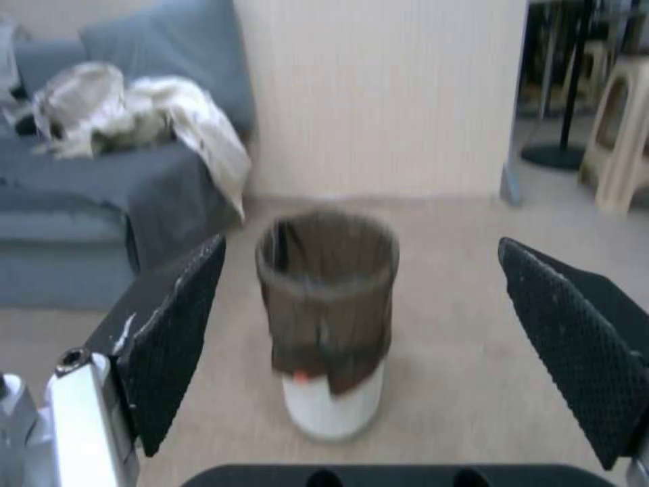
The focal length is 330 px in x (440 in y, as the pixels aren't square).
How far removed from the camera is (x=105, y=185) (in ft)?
2.642

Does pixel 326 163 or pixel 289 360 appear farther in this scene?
pixel 326 163

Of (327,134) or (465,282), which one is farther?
(327,134)

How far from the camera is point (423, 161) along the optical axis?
1443 millimetres

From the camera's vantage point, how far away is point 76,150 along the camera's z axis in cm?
103.1

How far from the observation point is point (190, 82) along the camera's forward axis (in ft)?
4.105

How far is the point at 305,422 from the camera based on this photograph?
56.6 cm

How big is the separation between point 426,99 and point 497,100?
0.282 metres

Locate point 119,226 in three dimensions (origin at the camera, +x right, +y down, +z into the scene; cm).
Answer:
(-48.7, -3.4, 78.2)

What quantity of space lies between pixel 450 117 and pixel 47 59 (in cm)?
164.1

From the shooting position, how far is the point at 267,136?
4.818 feet

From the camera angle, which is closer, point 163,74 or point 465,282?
point 465,282

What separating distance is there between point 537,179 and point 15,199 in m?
1.957

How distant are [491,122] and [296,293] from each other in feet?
4.052

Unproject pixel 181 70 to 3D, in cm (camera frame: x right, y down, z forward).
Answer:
(-54.9, -50.1, 125.8)

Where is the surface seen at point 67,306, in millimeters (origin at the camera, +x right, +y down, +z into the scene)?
(-722, 127, 922)

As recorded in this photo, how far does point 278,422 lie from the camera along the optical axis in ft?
2.010

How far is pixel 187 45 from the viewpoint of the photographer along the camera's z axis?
49.01 inches

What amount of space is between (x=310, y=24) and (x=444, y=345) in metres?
1.058

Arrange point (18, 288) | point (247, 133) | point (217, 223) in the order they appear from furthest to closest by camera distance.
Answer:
point (247, 133) > point (217, 223) > point (18, 288)

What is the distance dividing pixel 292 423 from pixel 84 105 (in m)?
1.173

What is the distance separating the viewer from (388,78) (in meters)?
1.356

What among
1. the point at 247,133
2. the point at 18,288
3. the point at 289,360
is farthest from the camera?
the point at 247,133
